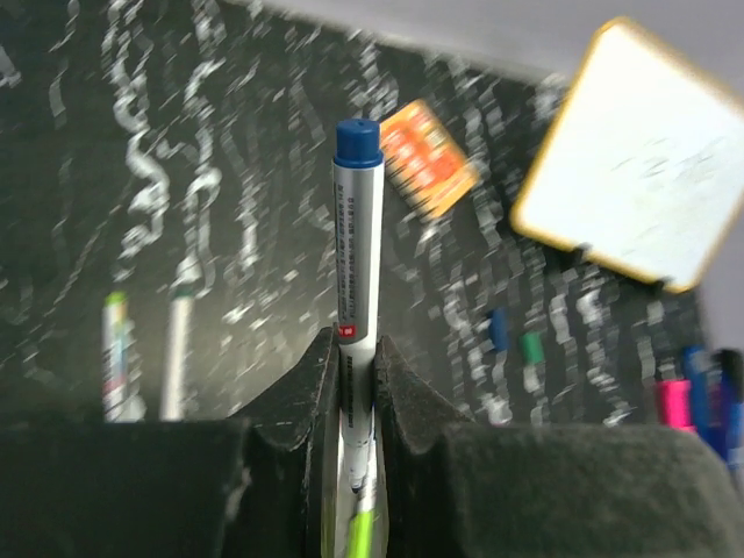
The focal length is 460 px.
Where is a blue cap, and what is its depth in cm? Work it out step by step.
Pixel: (357, 136)
Endpoints: (358, 119), (358, 167)
Apparent size = 167 − 119 = 48 px
Physical size ≈ 1.1 cm
Depth = focal length × physical size / apparent size = 460 × 1.1 / 48 = 10.5 cm
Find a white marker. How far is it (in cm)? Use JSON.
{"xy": [357, 162], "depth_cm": 9.9}
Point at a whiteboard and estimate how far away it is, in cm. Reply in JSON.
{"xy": [634, 180], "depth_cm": 48.8}
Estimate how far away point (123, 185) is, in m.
0.334
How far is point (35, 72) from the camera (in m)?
0.323
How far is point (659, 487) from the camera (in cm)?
3.1
